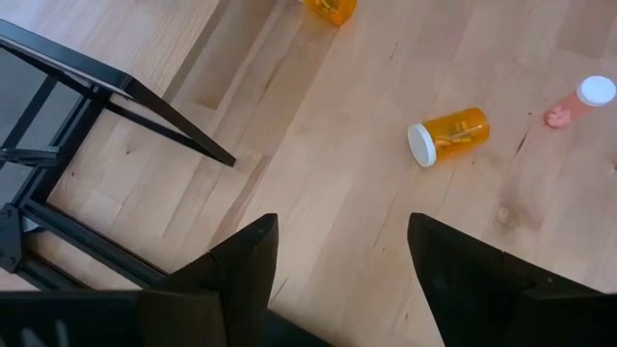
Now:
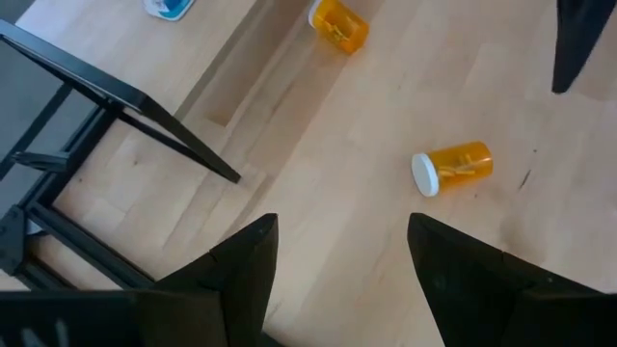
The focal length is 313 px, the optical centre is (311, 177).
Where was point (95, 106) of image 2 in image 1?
[80, 97]
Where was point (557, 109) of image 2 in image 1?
[552, 69]
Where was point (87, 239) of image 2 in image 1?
[85, 232]
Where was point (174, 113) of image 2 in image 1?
[162, 95]
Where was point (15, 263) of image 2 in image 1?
[15, 261]
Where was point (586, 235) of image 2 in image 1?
[583, 194]
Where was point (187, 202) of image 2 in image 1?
[184, 189]
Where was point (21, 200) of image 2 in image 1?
[14, 198]
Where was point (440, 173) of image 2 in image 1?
[436, 143]
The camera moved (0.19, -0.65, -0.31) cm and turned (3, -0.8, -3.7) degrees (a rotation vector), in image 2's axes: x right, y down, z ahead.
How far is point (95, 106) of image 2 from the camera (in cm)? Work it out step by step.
Same point in image 1: (80, 97)
Lens distortion: small
Corrected for the turn = (80, 97) rotated by (-3, 0.8, 3.7) degrees = (95, 101)
Disparity in y = 101 − 106 = -5 px, too small to triangulate
Depth by eye ≈ 40.1 cm
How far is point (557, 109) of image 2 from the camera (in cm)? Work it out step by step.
Same point in image 1: (552, 69)
Lens distortion: small
Corrected for the turn = (552, 69) rotated by (-3, 0.8, 3.7) degrees = (561, 102)
Disparity in y = 102 − 109 = -7 px, too small to triangulate
Depth by eye ≈ 34.3 cm
